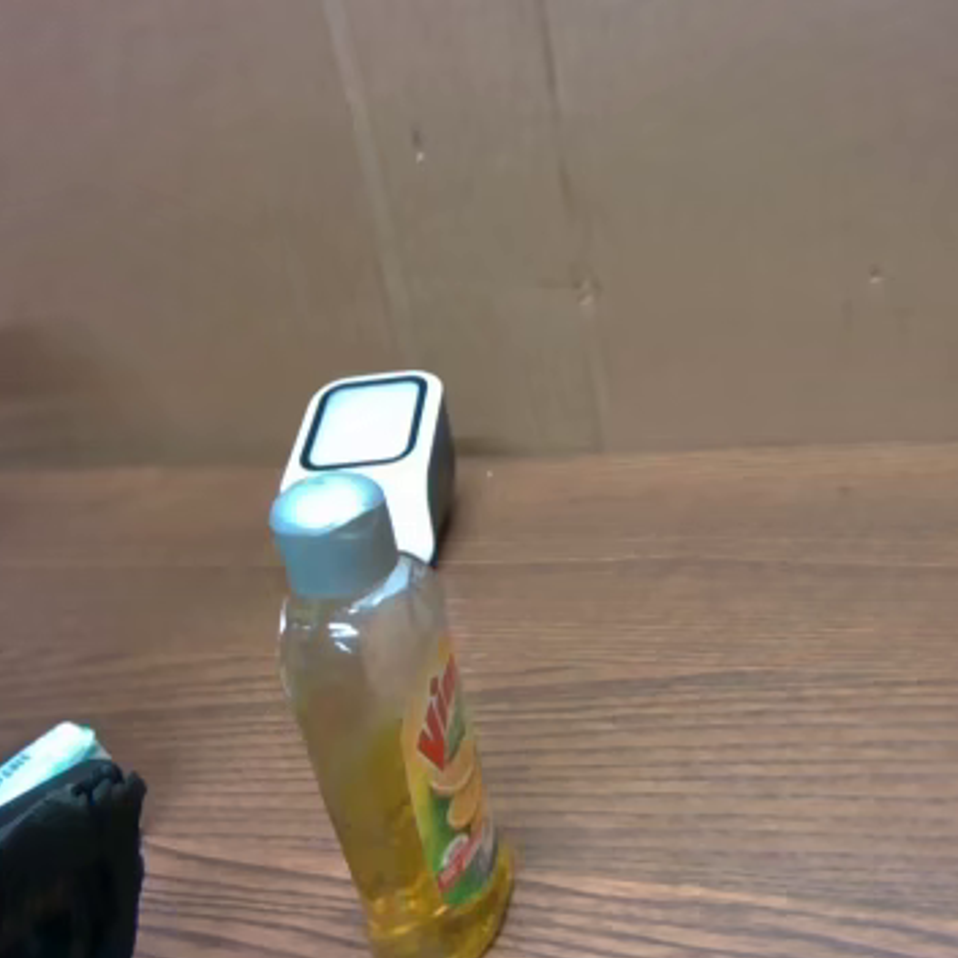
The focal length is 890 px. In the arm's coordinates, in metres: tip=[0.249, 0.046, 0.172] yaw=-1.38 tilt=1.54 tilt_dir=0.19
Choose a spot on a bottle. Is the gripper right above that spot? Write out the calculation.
Bottle: at (368, 654)
Spot straight below the gripper: below the image
Gap right in the image ≈ -0.073 m
Gap up in the image ≈ 0.126 m
Image right, in the arm's axes = (cos(yaw), sin(yaw)) = (cos(-1.38), sin(-1.38)) = (0.190, -0.982)
Image up, in the arm's axes = (-sin(yaw), cos(yaw)) = (0.982, 0.190)
Move = gap right · image right + gap up · image up = -0.073 · (0.190, -0.982) + 0.126 · (0.982, 0.190) = (0.110, 0.096) m
Target = tip + move = (0.249, 0.046) + (0.110, 0.096) = (0.359, 0.142) m
Length of the move = √(0.110² + 0.096²) = 0.146 m
Lined up (within 0.02 m)? 0.146 ≥ 0.02, so no
